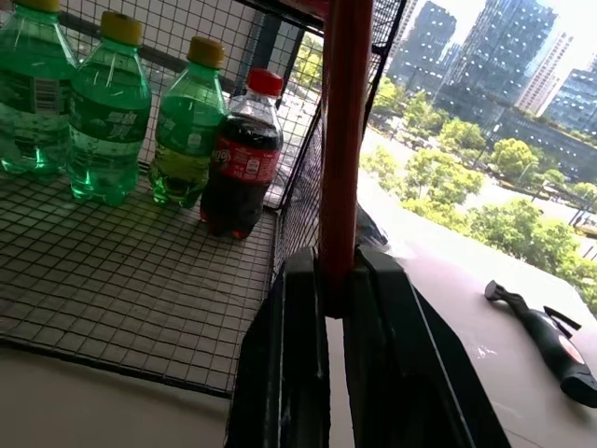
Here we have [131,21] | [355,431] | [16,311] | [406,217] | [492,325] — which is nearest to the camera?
[355,431]

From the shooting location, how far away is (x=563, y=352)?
38.7cm

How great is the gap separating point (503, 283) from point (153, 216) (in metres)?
0.50

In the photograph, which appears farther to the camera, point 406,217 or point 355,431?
point 406,217

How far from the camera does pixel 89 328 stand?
0.22m

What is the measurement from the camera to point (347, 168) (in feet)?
0.25

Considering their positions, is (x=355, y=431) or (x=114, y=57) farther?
(x=114, y=57)

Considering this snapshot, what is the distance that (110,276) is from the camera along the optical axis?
266 millimetres

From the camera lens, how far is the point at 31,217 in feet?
0.95

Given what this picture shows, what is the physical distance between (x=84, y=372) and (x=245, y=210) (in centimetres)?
18.8

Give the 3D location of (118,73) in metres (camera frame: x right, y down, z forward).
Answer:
(-0.135, -0.116, 0.280)

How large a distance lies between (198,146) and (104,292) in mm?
149

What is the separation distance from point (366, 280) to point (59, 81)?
0.31 metres

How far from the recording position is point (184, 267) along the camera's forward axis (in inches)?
12.04

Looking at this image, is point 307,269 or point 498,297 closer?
point 307,269

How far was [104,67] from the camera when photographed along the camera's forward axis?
27.6 cm

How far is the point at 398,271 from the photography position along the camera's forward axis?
7.9 centimetres

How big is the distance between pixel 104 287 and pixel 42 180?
0.15 m

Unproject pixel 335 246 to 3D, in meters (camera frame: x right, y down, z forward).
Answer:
(0.009, 0.005, 0.080)

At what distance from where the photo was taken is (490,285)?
493mm

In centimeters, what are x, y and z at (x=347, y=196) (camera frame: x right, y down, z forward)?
(1.1, -0.6, 7.8)

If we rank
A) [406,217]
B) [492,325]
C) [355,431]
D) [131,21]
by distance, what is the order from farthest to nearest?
[406,217] > [492,325] > [131,21] > [355,431]

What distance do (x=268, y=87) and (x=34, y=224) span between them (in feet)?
0.70
